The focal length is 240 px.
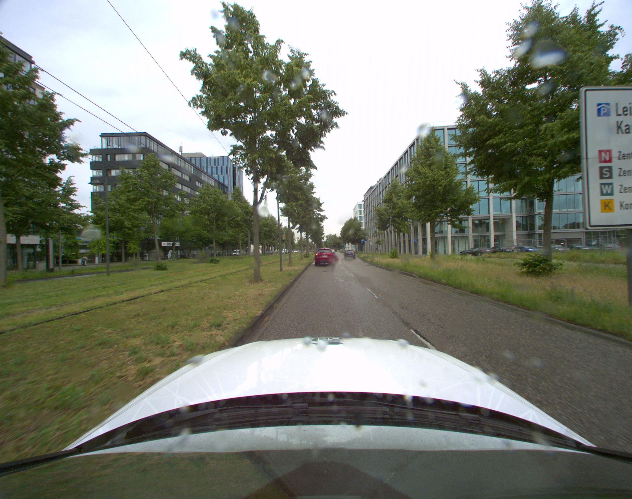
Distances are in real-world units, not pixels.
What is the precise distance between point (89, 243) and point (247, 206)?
94.2ft

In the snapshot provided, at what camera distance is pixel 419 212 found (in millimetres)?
18274

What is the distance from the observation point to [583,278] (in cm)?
874

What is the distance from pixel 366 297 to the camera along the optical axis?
760 cm

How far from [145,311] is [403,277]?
10.9 m

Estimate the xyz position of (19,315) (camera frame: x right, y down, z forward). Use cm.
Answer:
(-715, 159, 562)

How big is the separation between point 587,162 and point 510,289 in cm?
374

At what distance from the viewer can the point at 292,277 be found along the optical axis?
1174 centimetres

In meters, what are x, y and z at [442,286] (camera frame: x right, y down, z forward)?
(4.83, 1.49, 9.40)

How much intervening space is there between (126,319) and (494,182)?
1408cm

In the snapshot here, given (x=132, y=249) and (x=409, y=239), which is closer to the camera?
(x=132, y=249)

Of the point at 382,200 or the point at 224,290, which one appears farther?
the point at 382,200

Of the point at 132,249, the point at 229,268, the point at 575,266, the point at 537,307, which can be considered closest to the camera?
the point at 537,307

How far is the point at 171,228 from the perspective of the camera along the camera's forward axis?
38538 millimetres

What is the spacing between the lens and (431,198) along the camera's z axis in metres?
18.1

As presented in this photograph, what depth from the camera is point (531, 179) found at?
10.4 metres

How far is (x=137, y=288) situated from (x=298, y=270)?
26.9 feet

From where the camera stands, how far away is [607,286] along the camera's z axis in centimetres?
660

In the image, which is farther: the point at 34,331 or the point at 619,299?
the point at 619,299

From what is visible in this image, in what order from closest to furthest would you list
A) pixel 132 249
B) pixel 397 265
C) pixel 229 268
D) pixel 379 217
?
pixel 397 265 → pixel 229 268 → pixel 379 217 → pixel 132 249

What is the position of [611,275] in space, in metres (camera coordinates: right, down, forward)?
(10.96, 1.04, 8.91)

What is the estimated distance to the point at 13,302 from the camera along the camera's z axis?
7.19m

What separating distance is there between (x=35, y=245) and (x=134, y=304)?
137ft
